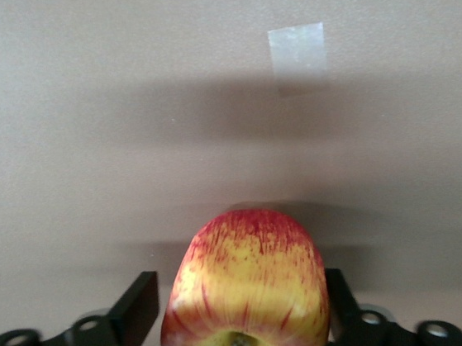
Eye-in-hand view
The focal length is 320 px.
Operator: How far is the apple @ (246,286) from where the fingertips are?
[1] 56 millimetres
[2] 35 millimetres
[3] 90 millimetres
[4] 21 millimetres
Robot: [1]
